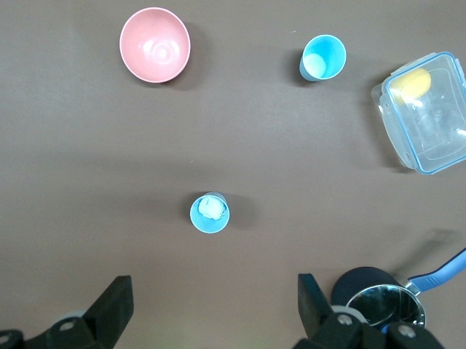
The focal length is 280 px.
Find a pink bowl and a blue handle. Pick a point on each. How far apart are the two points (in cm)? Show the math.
Pink bowl: pixel (154, 38), depth ≈ 56.4 cm
Blue handle: pixel (426, 281), depth ≈ 54.9 cm
Gap across the image ≈ 72.6 cm
Depth gap = 56.4 − 54.9 = 1.5 cm
Straight-line distance = √(gap across the image² + depth gap²) = √(72.6² + 1.5²) = 72.6 cm
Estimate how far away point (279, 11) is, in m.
0.557
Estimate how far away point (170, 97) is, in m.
0.591
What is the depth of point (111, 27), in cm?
57.2
